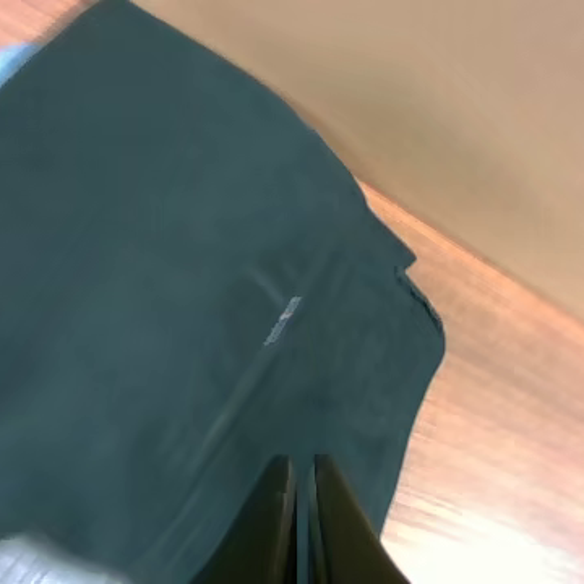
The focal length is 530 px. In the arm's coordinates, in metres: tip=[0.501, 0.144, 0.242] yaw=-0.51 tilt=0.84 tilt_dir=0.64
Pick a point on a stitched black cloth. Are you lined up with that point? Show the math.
Stitched black cloth: at (164, 325)
Spot straight below the gripper: (161, 462)
Offset right in the image ≈ -0.005 m
Offset up in the image ≈ 0.058 m
Image right, in the arm's axes = (cos(yaw), sin(yaw)) = (cos(-0.51), sin(-0.51)) = (0.873, -0.488)
Image up, in the arm's axes = (-sin(yaw), cos(yaw)) = (0.488, 0.873)
Move = offset right * image right + offset up * image up = -0.005 * (0.873, -0.488) + 0.058 * (0.488, 0.873) = (0.024, 0.053) m
Goal = tip + move = (0.501, 0.144) + (0.024, 0.053) = (0.525, 0.197) m
Length of the move = sqrt(0.024^2 + 0.053^2) = 0.058 m
Lined up (within 0.02 m)? 0.058 >= 0.02, so no
